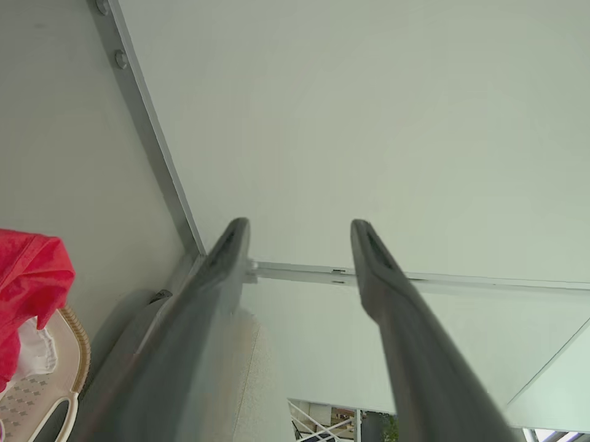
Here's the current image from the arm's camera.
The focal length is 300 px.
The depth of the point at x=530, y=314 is 86.7 cm.
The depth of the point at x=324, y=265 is 90.3 cm.
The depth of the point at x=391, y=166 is 69.0 cm.
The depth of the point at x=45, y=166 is 51.7 cm.
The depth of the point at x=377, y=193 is 73.4 cm.
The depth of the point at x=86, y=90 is 60.8 cm.
